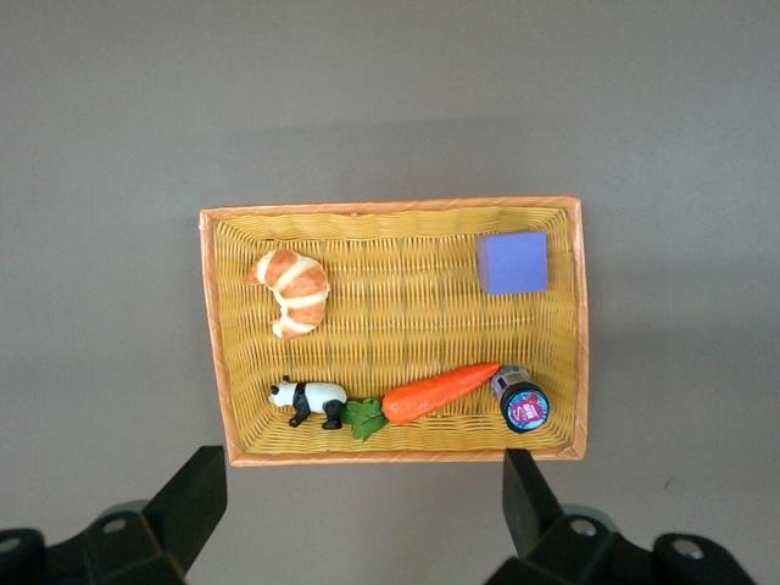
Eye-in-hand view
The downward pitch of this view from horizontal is 83°.
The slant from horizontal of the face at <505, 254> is 1°.
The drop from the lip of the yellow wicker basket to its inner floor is 6 centimeters.
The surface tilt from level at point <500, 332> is 1°.
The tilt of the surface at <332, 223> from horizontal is 63°.
